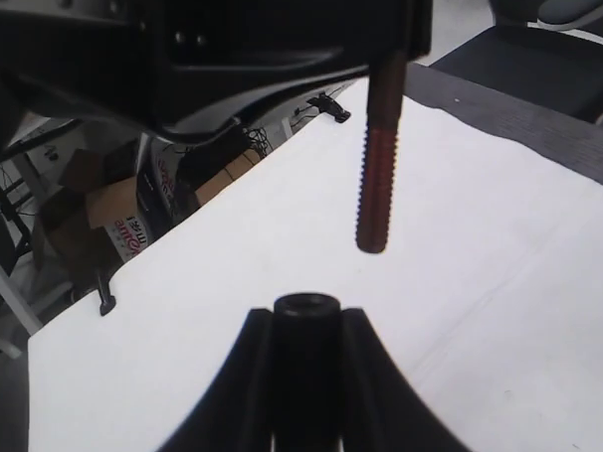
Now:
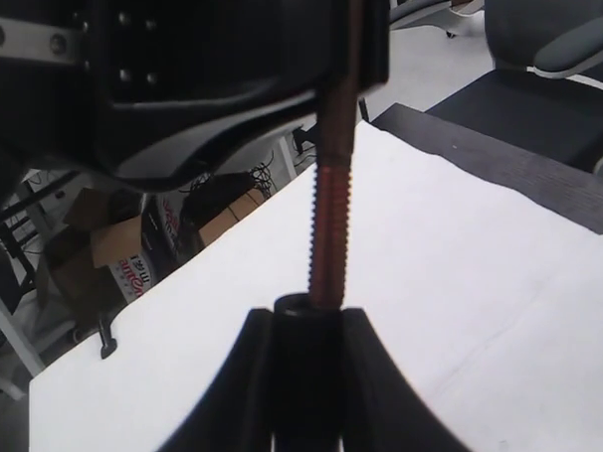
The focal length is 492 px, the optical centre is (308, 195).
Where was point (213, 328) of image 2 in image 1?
[212, 284]
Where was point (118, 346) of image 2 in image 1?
[117, 303]
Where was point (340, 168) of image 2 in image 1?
moved
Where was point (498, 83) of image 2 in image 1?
[498, 39]
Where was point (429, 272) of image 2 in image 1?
[431, 226]
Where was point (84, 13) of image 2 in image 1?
moved
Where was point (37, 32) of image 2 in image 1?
moved
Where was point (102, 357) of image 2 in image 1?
[102, 314]
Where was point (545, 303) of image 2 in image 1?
[549, 254]
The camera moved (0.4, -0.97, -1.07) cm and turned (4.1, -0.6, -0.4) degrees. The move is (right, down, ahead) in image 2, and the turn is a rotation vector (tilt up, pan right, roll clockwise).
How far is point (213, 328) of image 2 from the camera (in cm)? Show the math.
Match in image 1: (212, 284)
Lens distortion: small
Without the rotation = (212, 284) rotated by (-4.1, 0.6, 0.4) degrees = (215, 320)
Disparity in y = 320 − 328 = -8 px, too small to triangulate
Depth by eye ≈ 47.9 cm
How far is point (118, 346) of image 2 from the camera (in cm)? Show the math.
Match in image 1: (117, 303)
Lens distortion: small
Without the rotation = (117, 303) rotated by (-4.1, 0.6, 0.4) degrees = (119, 339)
Disparity in y = 339 − 346 = -7 px, too small to triangulate
Depth by eye ≈ 50.8 cm
